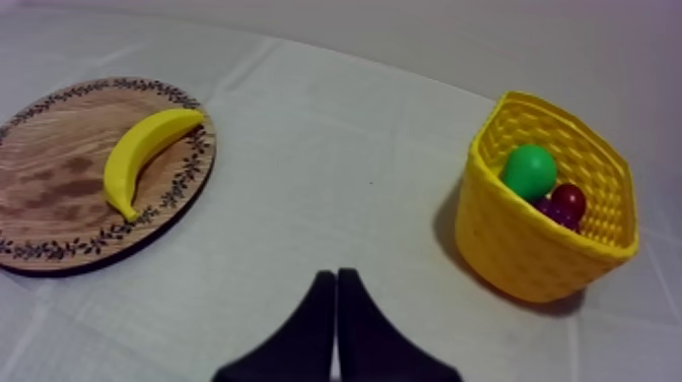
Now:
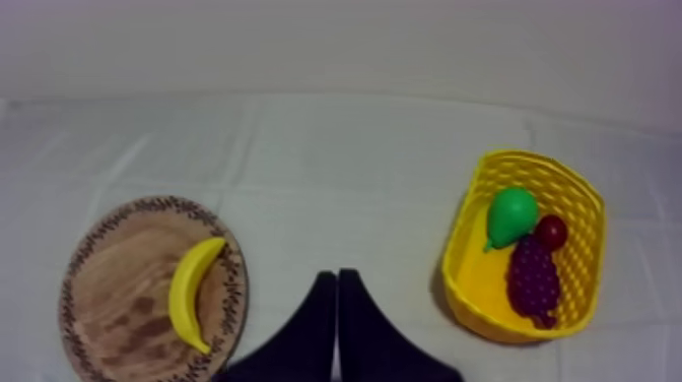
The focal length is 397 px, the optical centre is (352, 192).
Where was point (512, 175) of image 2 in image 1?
[530, 133]
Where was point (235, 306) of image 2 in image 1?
[189, 181]
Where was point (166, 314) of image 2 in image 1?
[100, 177]
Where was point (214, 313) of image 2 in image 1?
[159, 184]
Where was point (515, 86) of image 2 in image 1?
[528, 90]
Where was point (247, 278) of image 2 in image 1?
[214, 159]
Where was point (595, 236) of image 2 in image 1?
[620, 198]
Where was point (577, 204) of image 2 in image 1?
[597, 174]
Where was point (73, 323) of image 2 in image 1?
out of view
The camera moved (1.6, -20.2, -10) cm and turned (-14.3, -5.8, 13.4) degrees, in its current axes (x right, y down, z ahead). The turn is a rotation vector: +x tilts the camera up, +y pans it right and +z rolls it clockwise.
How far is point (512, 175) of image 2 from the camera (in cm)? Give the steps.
In image 1: (530, 133)
Lens distortion: too large to triangulate
Depth by eye ≈ 47.4 cm
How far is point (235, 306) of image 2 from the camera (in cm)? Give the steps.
In image 1: (189, 181)
Lens distortion: too large to triangulate
Depth by eye ≈ 44.9 cm
